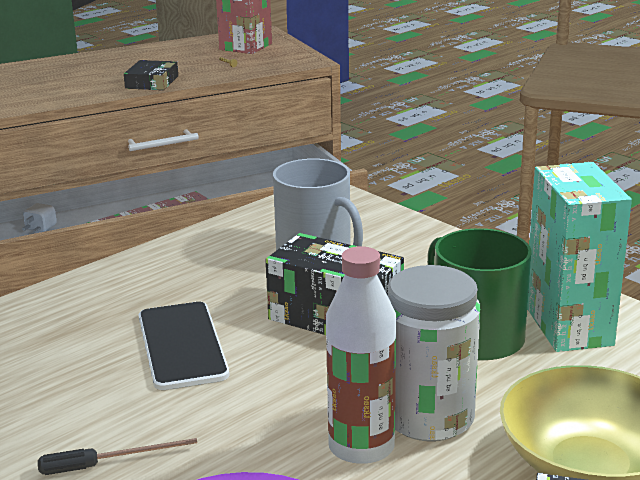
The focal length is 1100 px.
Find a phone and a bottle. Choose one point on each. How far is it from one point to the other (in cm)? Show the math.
Phone: pixel (182, 346), depth: about 107.5 cm
Bottle: pixel (361, 362), depth: about 87.4 cm
Offset in the image plane: about 16.8 cm
Depth offset = 107.5 - 87.4 = 20.1 cm
Straight-line distance = sqrt(offset in the image plane^2 + depth offset^2) = sqrt(16.8^2 + 20.1^2) = 26.2 cm
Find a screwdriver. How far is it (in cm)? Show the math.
Location: (92, 457)
Opposite edges: (38, 466), (196, 439)
Apparent span = sqrt((196 - 38)^2 + (466 - 439)^2) = 160 px
Physical span: about 13.1 cm
Depth = focal length * physical span / apparent span = 1100 * 13.1 / 160 = 90.1 cm
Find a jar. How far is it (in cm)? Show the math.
Location: (435, 351)
Opposite edges: (432, 265), (441, 440)
Apparent span = sqrt((441 - 432)^2 + (440 - 265)^2) = 175 px
Physical span: about 14.9 cm
Depth = focal length * physical span / apparent span = 1100 * 14.9 / 175 = 93.7 cm
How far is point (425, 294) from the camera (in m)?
0.899
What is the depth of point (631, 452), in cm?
91.6
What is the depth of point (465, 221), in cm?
280.3
